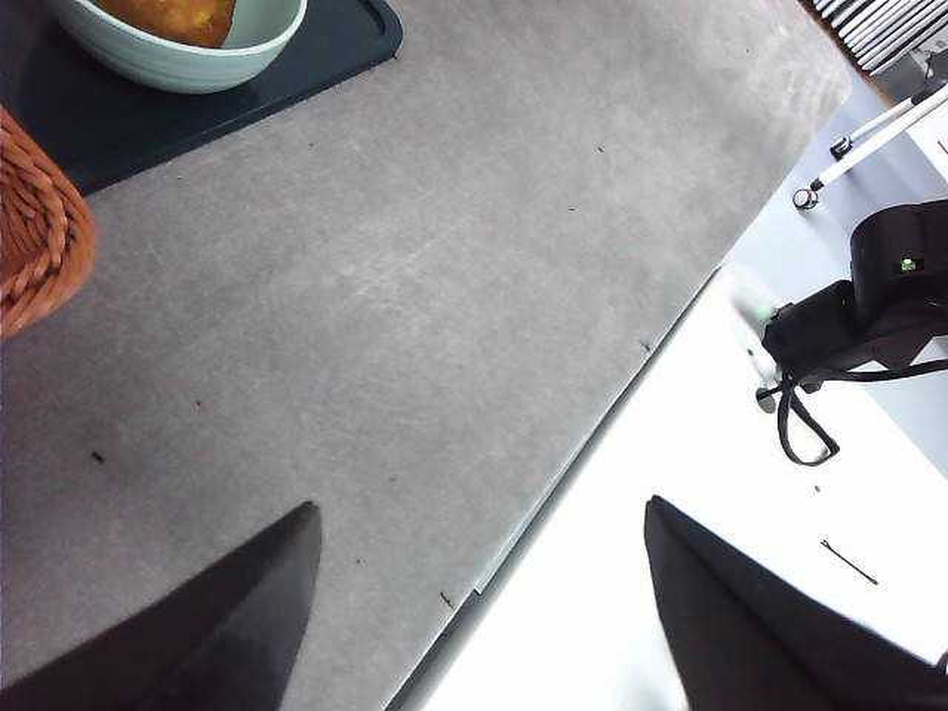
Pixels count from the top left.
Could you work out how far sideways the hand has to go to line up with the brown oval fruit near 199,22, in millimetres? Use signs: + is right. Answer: -133
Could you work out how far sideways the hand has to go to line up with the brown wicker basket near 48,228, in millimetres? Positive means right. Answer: -148
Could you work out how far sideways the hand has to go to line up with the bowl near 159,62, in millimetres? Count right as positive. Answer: -144
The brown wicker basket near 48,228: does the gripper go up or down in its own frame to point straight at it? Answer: up
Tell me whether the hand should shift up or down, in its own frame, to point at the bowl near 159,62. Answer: up
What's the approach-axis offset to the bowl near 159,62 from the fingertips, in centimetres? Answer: 21.9
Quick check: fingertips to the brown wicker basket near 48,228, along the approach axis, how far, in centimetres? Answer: 12.3
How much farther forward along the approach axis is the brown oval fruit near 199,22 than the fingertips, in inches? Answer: 9.5
